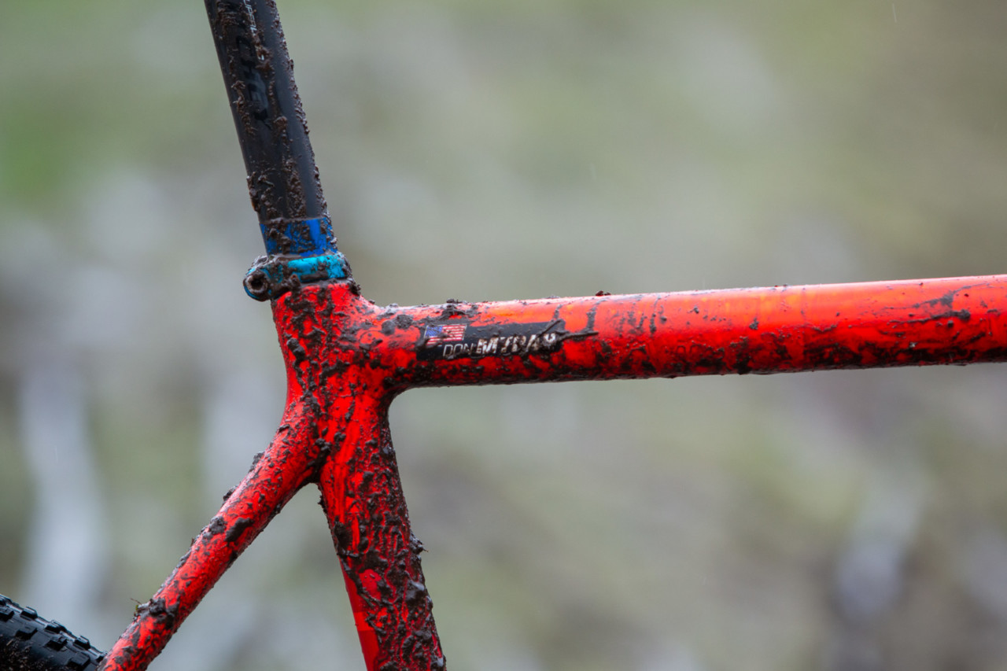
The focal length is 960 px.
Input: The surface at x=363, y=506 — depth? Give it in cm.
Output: 40.9
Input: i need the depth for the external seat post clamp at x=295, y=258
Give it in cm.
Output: 41.3
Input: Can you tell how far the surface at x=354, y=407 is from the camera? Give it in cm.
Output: 40.9
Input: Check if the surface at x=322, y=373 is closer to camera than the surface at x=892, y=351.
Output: Nope.
